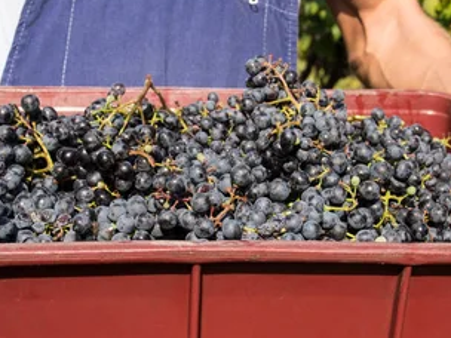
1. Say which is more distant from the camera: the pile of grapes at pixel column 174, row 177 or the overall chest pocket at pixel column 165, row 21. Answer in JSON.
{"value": "overall chest pocket"}
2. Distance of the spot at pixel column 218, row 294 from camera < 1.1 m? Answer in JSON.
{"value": true}
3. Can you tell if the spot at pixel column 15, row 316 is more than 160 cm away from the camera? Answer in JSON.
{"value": false}
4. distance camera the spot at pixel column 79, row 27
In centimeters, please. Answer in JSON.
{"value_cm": 115.1}
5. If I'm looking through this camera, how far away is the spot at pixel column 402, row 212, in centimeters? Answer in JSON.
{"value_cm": 89.6}
